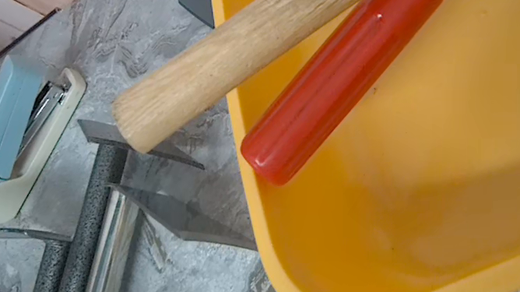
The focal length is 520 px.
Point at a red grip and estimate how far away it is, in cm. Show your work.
Pixel: (339, 73)
Opposite edges: (325, 41), (373, 83)
Span in the image = √((373 − 325)² + (83 − 41)²) = 64 px
Real span ≈ 2.5 cm
Distance from the camera = focal length × real span ÷ span in the image = 520 × 2.5 ÷ 64 = 20.3 cm
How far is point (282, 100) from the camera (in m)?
0.21
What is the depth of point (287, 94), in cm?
21.4
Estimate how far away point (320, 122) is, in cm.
21.2
